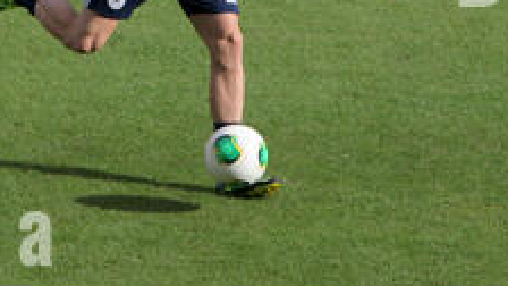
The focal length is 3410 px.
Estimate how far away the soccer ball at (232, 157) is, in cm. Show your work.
Endpoints: (204, 153), (268, 153)
Real size ≈ 28.7 cm
Size in the image = 268 − 204 = 64 px
Depth = focal length × real size / size in the image = 3410 × 28.7 / 64 = 1529.2 cm
